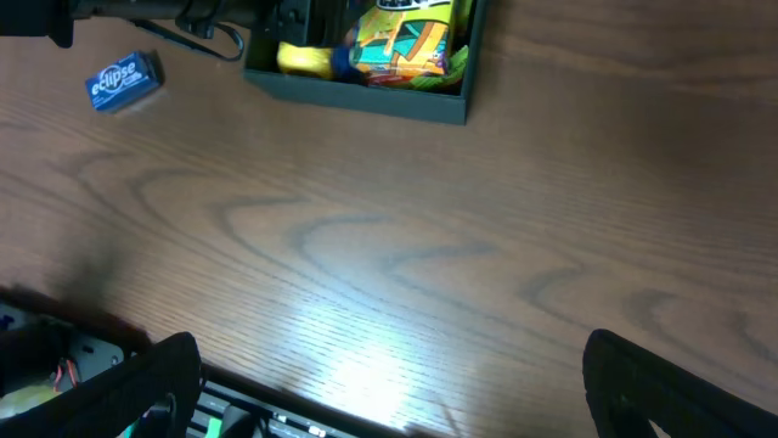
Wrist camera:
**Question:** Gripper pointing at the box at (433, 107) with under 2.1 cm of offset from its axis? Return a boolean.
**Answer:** false

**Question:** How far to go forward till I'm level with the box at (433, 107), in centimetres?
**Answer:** 28.6 cm

